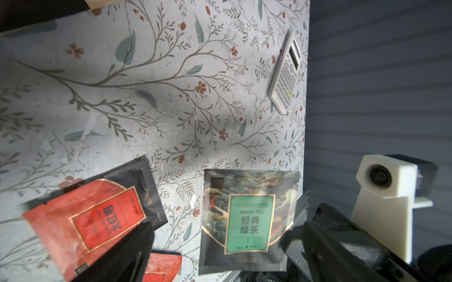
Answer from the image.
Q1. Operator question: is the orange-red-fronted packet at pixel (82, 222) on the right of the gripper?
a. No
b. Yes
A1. a

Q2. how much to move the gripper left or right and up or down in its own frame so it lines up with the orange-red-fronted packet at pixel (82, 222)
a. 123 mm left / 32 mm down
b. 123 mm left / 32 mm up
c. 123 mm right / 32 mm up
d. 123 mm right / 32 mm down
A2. a

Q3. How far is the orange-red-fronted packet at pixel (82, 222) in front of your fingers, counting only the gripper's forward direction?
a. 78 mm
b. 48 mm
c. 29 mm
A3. c

